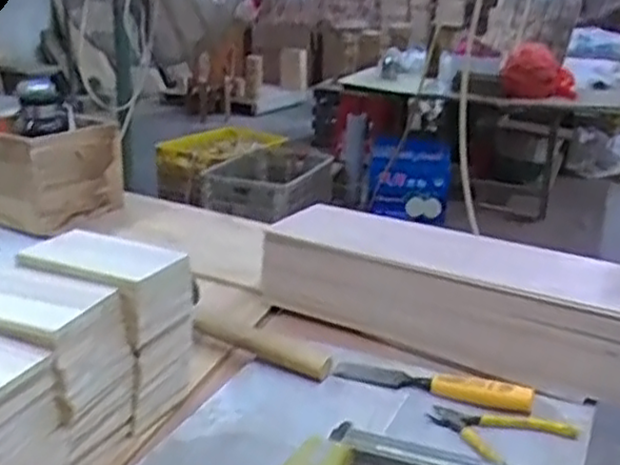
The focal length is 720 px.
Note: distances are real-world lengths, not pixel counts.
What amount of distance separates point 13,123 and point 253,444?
2.977ft

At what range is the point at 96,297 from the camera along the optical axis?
0.67 meters

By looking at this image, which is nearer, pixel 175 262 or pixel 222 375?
pixel 175 262

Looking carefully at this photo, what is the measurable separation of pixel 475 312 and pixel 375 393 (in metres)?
0.16

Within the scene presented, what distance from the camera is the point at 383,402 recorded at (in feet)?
2.65

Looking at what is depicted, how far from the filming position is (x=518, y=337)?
841 mm

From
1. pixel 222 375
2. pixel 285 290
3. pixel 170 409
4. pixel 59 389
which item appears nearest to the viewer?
pixel 59 389

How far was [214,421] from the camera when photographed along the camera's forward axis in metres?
0.78

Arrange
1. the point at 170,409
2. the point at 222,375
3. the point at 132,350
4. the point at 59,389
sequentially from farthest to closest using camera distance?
the point at 222,375 → the point at 170,409 → the point at 132,350 → the point at 59,389

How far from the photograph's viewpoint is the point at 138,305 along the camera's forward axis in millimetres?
694

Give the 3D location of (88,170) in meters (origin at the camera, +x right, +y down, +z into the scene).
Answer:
(-0.399, -0.111, 1.328)

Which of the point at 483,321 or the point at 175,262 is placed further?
the point at 483,321

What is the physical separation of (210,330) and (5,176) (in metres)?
0.57

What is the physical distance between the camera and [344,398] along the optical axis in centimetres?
82.4

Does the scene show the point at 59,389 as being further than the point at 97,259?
No

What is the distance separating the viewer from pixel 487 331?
860 mm

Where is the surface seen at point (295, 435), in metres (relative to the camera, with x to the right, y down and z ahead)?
(-0.016, 0.217, 0.777)

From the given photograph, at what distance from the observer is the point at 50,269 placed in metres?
0.72

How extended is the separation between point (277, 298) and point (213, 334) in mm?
138

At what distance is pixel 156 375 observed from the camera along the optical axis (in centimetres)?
75.5

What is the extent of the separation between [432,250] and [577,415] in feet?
1.06

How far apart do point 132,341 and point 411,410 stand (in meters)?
0.31

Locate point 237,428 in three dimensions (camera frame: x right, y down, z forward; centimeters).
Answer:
(-7.7, 20.8, 77.3)
